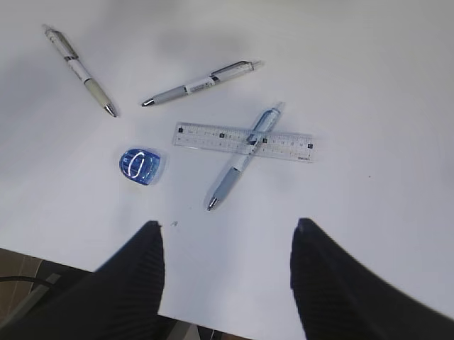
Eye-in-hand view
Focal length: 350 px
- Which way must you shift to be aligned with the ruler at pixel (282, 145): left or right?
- right
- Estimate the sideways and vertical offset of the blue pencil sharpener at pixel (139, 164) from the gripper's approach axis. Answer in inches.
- left: 3.5 inches, down: 3.7 inches
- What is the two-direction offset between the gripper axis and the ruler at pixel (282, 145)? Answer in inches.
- right: 2.8 inches, down: 3.1 inches
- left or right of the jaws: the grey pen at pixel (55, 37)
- left
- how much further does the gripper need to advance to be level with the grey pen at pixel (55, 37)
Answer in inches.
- 13.8 inches
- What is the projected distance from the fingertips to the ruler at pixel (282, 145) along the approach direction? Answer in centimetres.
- 26.2 centimetres
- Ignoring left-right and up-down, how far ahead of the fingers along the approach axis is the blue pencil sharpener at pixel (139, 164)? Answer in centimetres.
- 24.8 centimetres
